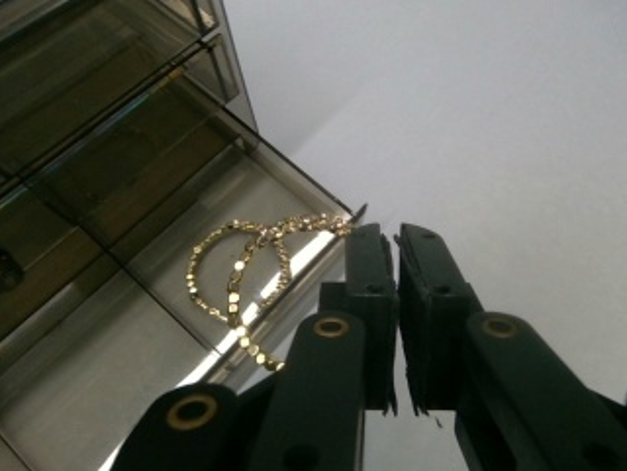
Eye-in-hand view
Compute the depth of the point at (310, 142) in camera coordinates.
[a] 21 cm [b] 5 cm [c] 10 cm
[a] 21 cm
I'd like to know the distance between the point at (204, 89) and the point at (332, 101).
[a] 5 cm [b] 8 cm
[b] 8 cm
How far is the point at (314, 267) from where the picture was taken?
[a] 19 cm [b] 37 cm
[a] 19 cm
